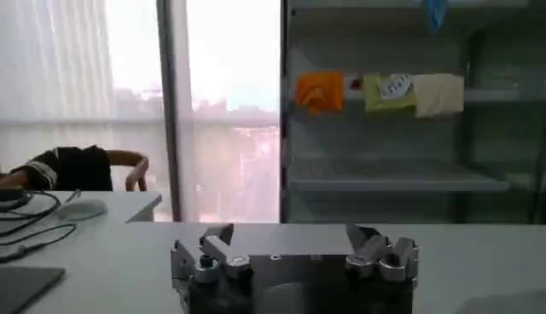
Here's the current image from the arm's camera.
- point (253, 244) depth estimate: 0.53 meters
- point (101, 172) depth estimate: 1.61 meters
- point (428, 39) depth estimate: 1.42 meters
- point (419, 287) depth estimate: 0.41 meters
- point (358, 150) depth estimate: 1.52 meters
